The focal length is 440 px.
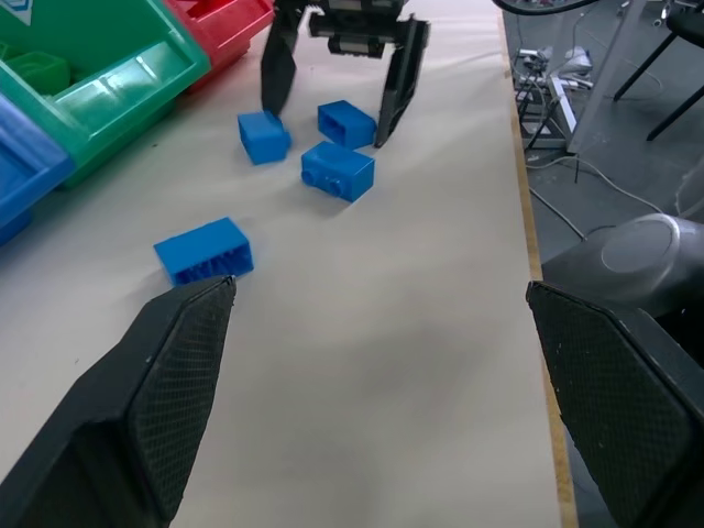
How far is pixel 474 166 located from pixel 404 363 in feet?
0.461

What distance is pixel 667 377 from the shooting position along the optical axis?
61mm

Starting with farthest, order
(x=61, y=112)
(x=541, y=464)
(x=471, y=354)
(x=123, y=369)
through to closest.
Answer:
(x=61, y=112) > (x=471, y=354) > (x=541, y=464) > (x=123, y=369)

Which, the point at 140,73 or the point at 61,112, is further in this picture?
the point at 140,73

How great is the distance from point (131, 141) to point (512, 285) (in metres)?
0.227

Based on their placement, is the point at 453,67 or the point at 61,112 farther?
the point at 453,67

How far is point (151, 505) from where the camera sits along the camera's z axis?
0.063 m

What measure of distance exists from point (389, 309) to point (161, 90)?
17.6 centimetres

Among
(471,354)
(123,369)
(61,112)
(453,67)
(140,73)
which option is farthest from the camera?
(453,67)

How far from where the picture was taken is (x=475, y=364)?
0.149 meters

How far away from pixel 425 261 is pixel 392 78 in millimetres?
119

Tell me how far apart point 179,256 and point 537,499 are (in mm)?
144

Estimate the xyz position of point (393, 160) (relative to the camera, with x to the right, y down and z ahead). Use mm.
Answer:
(24, -61, 248)

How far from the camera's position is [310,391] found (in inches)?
5.55

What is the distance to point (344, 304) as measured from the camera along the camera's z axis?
170mm

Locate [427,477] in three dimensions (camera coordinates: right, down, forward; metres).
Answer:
(0.022, 0.060, 0.122)

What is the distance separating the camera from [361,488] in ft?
0.391

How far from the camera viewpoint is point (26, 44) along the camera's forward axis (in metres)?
0.273

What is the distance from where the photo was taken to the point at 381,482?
0.396 ft

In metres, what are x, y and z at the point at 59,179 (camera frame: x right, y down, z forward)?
(-0.122, -0.036, 0.180)

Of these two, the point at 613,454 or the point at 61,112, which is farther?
the point at 61,112

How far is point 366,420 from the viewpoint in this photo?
134mm

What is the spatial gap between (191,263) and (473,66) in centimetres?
29.6
